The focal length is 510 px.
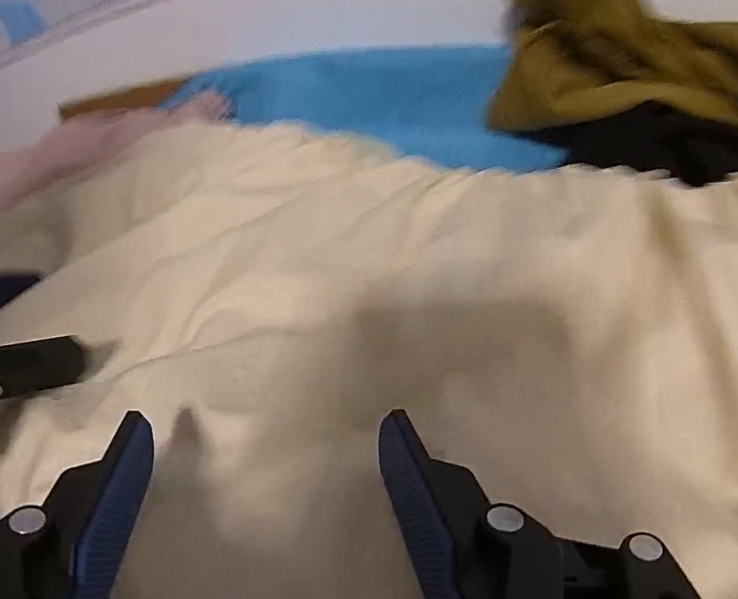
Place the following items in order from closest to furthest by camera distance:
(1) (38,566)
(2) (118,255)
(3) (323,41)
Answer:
(1) (38,566) < (2) (118,255) < (3) (323,41)

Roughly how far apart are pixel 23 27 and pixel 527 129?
2.163 feet

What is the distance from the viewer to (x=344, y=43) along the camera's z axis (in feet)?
1.40

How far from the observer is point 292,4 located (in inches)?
16.36

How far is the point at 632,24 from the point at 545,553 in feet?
0.94

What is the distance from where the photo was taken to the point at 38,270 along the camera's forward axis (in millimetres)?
231

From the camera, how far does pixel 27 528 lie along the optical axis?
0.06 m

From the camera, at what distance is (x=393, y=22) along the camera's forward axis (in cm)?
39.8

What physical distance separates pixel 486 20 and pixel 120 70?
43.5 centimetres

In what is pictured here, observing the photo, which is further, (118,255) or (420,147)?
(420,147)

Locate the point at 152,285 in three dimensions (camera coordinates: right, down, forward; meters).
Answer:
(-0.089, -0.006, 0.199)

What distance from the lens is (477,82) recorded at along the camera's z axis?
0.39m

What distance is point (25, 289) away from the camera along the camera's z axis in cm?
21.3

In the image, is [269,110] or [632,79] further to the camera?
[269,110]

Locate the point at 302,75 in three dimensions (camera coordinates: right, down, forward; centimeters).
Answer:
(-5.6, -21.0, 44.5)

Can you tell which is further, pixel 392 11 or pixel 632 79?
pixel 392 11

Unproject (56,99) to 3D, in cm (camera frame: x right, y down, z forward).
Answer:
(-43.8, -29.8, 59.6)

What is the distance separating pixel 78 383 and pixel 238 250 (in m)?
0.08

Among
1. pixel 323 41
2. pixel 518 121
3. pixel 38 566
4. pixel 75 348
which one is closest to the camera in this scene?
pixel 38 566

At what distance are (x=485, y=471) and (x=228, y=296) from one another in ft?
0.37

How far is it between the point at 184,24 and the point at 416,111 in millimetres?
273

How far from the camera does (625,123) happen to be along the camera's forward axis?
0.25 meters

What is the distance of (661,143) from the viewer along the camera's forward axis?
0.23m
